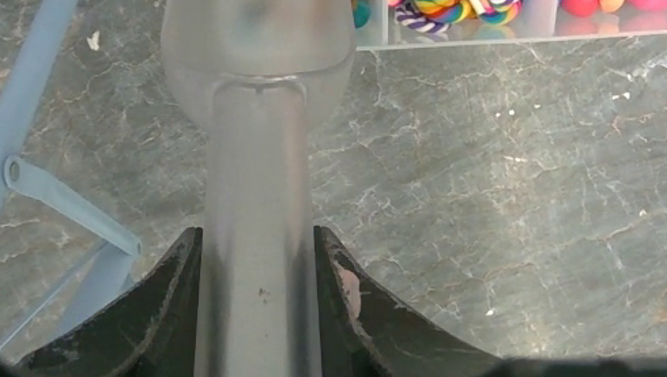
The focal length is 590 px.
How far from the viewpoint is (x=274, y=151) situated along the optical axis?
130mm

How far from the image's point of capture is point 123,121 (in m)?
0.320

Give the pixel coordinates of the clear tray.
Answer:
[633,25]

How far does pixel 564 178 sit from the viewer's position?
351 millimetres

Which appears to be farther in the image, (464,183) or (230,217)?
(464,183)

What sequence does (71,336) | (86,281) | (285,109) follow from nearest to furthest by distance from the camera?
(71,336)
(285,109)
(86,281)

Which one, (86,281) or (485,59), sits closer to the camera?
(86,281)

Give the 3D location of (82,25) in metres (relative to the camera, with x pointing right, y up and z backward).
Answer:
(-0.134, 0.087, -0.296)

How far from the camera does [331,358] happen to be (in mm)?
88

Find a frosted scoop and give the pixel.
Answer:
(257, 11)

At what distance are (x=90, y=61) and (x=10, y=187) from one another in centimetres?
14.4

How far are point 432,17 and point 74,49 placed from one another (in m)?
0.187

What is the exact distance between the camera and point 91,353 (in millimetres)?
70

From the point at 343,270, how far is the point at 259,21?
0.066 metres

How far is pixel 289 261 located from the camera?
121mm

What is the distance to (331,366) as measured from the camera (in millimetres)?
88

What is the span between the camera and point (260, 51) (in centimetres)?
13.8

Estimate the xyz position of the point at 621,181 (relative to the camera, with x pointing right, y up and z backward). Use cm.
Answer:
(16.2, 0.4, -35.4)

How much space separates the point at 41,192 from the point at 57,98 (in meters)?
0.135
